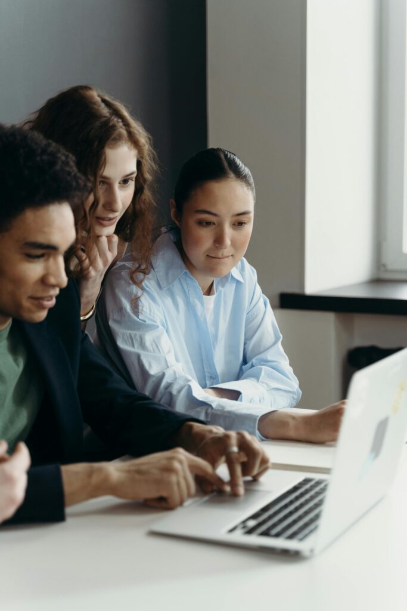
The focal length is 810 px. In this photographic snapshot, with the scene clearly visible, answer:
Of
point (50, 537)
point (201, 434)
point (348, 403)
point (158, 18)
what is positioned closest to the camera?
point (348, 403)

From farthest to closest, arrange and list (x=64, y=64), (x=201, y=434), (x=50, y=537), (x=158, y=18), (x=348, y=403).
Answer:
(x=158, y=18), (x=64, y=64), (x=201, y=434), (x=50, y=537), (x=348, y=403)

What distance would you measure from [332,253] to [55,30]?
125cm

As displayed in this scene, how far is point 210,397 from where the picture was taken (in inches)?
61.6

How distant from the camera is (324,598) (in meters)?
0.82

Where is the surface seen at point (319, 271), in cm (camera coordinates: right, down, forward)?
(40, -12, 283)

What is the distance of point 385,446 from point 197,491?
0.89 feet

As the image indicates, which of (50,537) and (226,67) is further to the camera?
(226,67)

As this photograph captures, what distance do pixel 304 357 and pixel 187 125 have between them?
35.8 inches

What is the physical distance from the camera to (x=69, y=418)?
4.45 feet

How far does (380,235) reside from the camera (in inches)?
127

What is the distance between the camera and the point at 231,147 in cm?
284

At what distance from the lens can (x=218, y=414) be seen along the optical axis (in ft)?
5.05

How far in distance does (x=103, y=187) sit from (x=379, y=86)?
5.92 feet

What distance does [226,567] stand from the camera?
891mm

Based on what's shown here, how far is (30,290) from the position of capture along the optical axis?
3.77ft

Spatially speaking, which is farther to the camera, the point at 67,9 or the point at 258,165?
the point at 258,165

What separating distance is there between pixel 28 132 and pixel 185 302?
0.72 m

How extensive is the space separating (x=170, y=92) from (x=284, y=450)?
5.57ft

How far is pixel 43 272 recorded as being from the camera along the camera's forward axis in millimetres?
1151

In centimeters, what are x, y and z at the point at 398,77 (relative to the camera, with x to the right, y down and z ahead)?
(74, -87, 308)

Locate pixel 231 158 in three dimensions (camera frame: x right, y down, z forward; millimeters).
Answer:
(63, -329, 1812)

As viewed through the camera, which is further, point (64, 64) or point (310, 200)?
point (310, 200)
